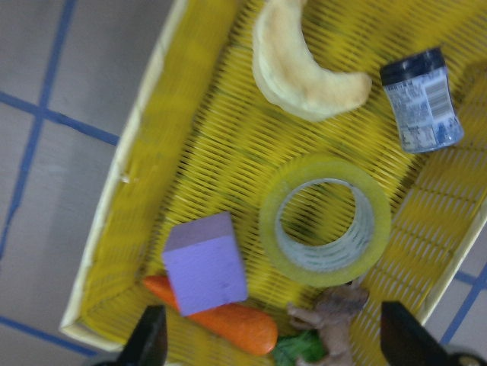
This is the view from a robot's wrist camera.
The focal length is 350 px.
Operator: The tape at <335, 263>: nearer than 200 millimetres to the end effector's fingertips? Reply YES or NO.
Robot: YES.
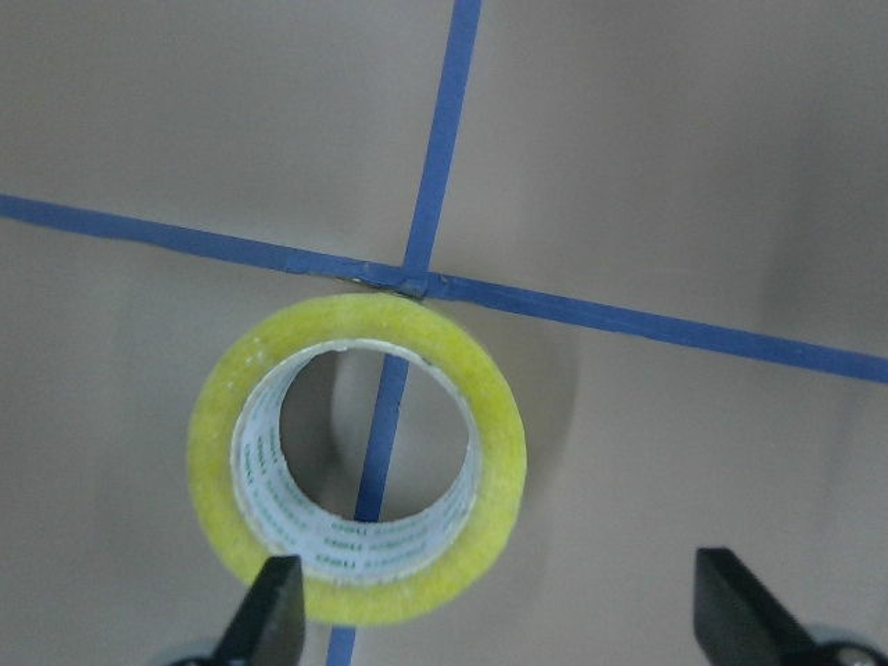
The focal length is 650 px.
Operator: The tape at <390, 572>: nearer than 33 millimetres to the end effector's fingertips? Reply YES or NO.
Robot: NO.
